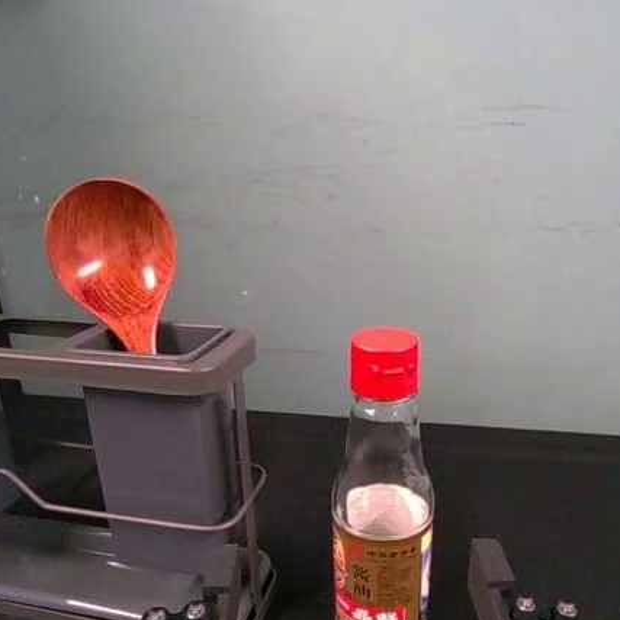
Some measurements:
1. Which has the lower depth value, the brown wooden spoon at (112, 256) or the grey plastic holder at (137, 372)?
the grey plastic holder
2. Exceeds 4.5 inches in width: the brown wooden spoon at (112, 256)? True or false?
false
